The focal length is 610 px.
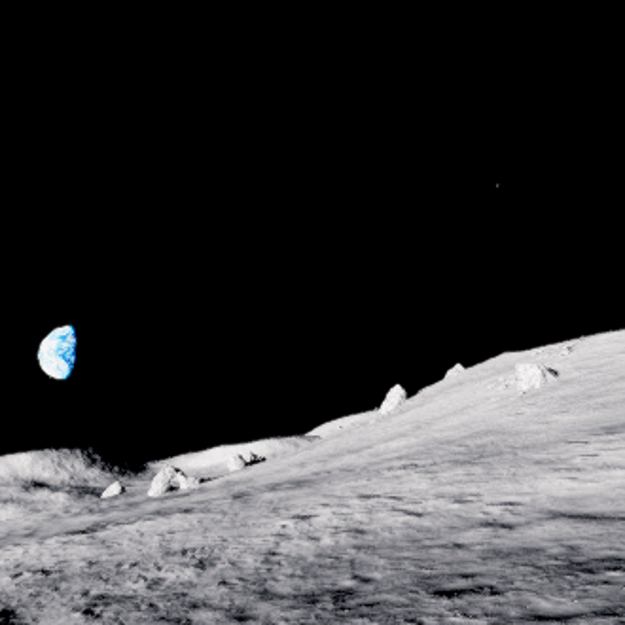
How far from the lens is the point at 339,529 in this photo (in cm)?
1827

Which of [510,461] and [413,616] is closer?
[413,616]

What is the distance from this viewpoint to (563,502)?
15.6m

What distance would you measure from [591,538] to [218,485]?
170 feet

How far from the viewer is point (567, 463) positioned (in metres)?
21.6

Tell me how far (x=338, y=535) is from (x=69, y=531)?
97.7 feet

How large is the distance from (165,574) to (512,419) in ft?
96.9

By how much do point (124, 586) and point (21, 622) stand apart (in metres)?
2.94

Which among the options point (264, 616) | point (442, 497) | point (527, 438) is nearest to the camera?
point (264, 616)

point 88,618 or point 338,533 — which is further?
point 338,533

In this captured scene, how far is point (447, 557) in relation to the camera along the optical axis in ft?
39.9

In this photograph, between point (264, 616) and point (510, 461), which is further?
point (510, 461)

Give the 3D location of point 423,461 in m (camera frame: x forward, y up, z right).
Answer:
(31.78, -8.27, 5.97)

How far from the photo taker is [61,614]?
13.6m

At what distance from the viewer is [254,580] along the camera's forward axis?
13463 millimetres

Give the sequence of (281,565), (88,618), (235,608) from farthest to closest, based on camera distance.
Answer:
1. (281,565)
2. (88,618)
3. (235,608)

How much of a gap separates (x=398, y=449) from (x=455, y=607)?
35.1m

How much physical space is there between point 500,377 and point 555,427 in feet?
91.7

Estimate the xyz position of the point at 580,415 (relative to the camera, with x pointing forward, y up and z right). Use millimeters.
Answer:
(33055, -6016, 14873)

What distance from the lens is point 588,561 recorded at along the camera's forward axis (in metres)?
9.99

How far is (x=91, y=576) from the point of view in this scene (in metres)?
18.6

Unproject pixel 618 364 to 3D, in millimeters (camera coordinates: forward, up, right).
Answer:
(47509, -4555, 24107)

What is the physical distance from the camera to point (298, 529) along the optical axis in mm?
19887
